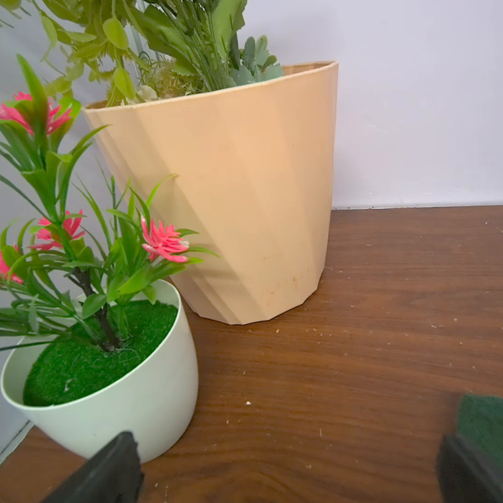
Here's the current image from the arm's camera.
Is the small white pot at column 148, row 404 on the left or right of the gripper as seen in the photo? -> left
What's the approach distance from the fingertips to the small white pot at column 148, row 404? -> around 5.7 cm
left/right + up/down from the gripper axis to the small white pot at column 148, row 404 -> 7.5 cm to the left; 5.5 cm down
